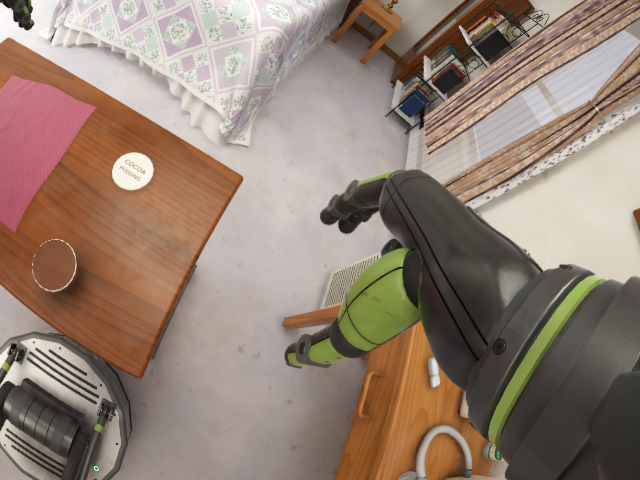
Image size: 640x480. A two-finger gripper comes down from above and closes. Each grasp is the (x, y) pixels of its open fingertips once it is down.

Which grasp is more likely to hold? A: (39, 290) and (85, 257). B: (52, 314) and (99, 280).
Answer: A

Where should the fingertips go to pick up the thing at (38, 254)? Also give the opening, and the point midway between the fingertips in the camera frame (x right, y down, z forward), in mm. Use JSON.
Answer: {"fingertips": [[44, 297], [77, 244]], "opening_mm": 88, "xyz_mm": [-346, 41, 273]}

